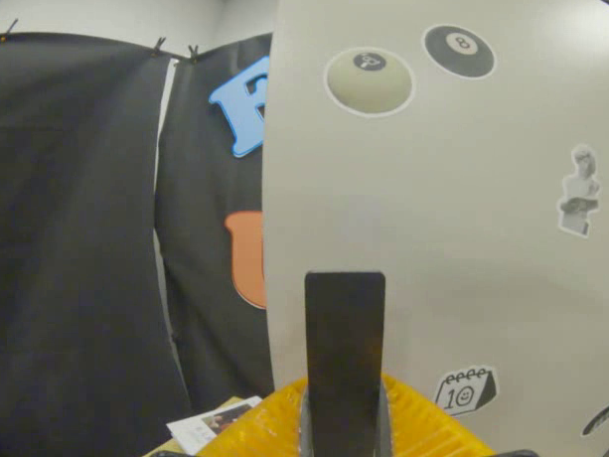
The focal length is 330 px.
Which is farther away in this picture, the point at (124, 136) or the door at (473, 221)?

the point at (124, 136)

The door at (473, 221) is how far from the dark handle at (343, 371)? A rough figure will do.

12cm

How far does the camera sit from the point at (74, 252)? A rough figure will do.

72cm

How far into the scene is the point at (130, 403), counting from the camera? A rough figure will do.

75cm

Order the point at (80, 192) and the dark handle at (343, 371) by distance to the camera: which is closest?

the dark handle at (343, 371)

